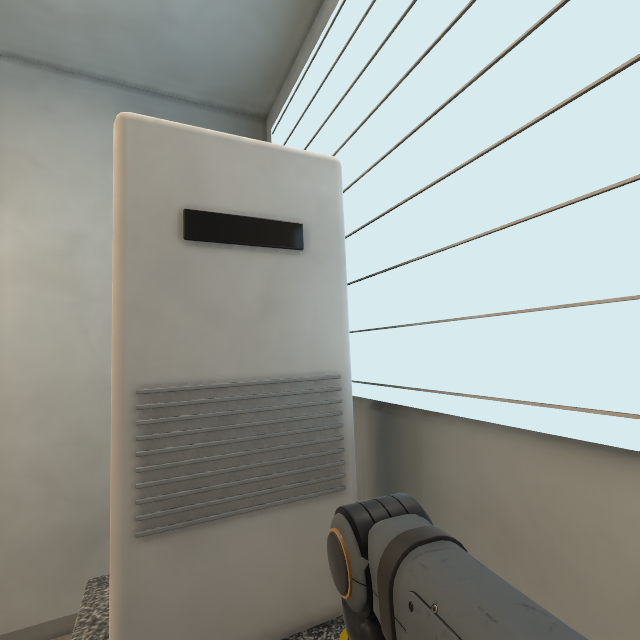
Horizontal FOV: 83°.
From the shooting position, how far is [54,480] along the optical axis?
6.017ft

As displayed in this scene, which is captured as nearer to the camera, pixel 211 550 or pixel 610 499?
pixel 610 499

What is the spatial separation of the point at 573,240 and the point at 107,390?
2160 millimetres

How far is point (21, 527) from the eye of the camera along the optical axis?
1.763 metres

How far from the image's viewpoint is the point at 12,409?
5.870 feet

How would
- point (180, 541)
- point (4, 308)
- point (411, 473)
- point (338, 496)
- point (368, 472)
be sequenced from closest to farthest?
point (180, 541), point (338, 496), point (411, 473), point (368, 472), point (4, 308)

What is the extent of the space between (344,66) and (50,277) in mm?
1780

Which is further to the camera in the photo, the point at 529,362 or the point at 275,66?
the point at 275,66

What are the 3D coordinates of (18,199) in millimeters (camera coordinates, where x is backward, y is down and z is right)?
(-1878, -631, -1579)

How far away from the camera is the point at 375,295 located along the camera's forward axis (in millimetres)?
1193

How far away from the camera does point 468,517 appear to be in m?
0.915

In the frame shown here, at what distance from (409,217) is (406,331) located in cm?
33.0

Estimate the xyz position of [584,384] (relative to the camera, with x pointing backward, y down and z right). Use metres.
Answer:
(-0.617, 0.111, 0.455)

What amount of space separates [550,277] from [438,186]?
1.290 ft

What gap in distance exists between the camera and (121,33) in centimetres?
180.7

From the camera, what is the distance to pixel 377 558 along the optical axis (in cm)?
21.2

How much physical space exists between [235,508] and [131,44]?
2.294 meters

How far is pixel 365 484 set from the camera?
1355mm

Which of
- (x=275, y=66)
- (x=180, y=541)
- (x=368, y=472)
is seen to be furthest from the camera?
(x=275, y=66)

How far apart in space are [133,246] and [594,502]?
3.310 feet

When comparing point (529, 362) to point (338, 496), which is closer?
point (529, 362)

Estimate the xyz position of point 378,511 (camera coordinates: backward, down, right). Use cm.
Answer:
(-24.8, 13.3, 4.0)

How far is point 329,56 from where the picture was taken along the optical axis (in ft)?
4.923
